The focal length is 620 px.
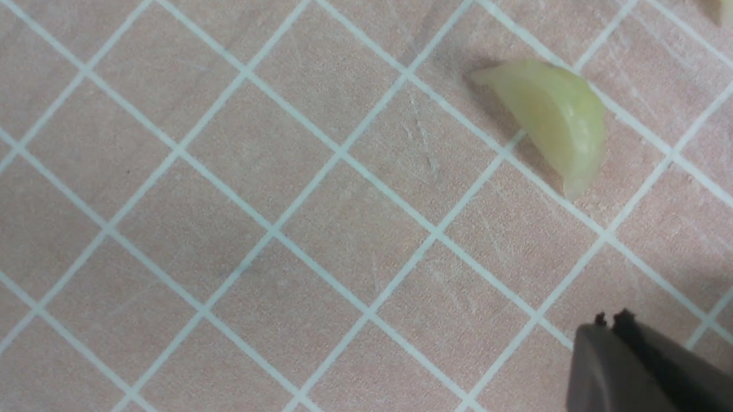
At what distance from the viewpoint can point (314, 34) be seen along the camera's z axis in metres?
0.246

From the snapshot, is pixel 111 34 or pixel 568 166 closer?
pixel 568 166

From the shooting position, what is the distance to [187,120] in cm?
24.4

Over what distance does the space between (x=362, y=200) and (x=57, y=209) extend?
119mm

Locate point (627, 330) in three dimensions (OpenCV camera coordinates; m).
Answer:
(0.044, 0.021, 0.103)

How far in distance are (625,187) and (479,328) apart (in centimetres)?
7.8

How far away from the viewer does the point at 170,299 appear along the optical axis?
9.32 inches

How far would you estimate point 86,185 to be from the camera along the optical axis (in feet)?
0.795

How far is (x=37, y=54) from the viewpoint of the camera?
24.8cm

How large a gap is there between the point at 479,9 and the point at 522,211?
3.21 inches

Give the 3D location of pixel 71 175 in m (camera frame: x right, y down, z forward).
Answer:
(-0.115, -0.012, 0.243)

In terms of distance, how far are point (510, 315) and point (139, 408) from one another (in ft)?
0.475

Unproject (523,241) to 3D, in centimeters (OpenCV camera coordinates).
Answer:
(6.0, 1.4, 23.6)

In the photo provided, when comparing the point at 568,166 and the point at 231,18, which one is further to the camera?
the point at 231,18

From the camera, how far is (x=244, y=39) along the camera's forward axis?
24.7cm

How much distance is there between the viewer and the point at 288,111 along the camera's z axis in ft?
0.798

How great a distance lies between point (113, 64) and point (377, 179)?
0.114m

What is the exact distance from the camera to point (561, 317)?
233mm

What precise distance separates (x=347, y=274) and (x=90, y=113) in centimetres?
12.0

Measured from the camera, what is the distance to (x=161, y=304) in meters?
0.237
